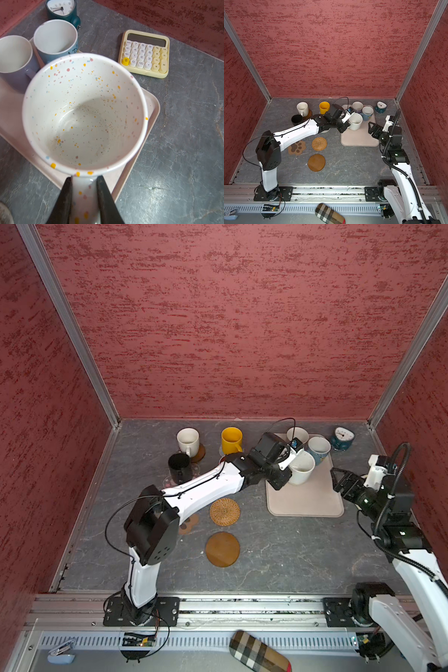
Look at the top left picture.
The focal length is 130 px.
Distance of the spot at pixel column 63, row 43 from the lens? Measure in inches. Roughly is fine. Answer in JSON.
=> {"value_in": 10}
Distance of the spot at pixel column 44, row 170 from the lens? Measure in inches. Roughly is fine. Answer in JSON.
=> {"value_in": 9}
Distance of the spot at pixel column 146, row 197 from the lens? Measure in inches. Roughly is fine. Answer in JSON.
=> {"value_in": 10}
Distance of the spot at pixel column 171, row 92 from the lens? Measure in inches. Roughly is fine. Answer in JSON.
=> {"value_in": 14}
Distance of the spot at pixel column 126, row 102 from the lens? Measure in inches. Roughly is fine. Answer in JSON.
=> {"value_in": 5}
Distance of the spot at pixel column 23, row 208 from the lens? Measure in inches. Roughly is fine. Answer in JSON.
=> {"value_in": 8}
